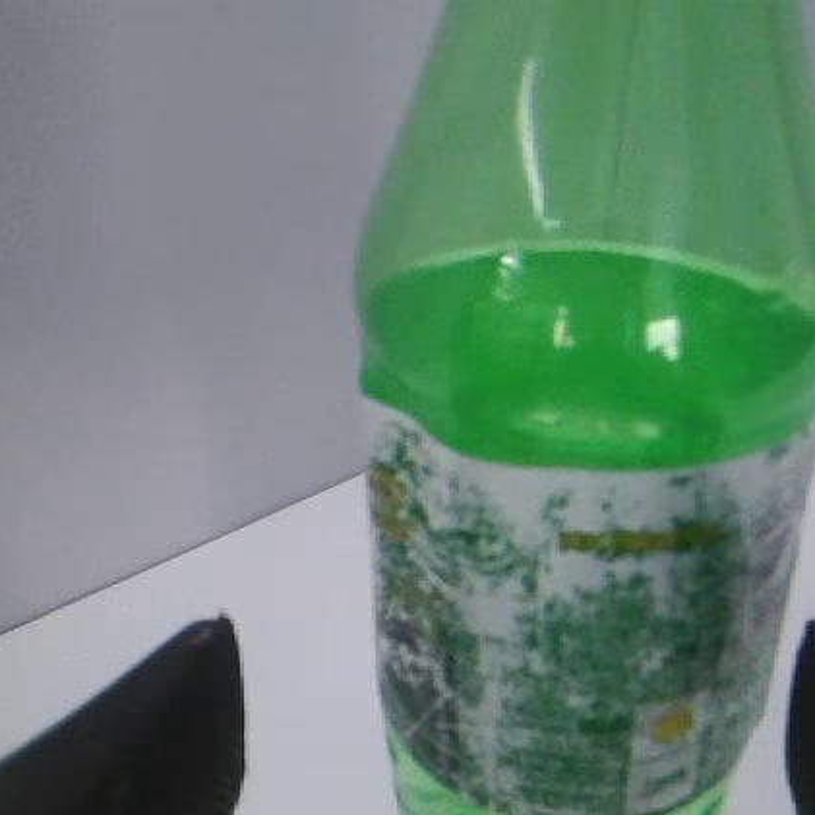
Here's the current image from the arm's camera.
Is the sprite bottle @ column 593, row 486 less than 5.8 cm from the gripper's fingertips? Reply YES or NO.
YES

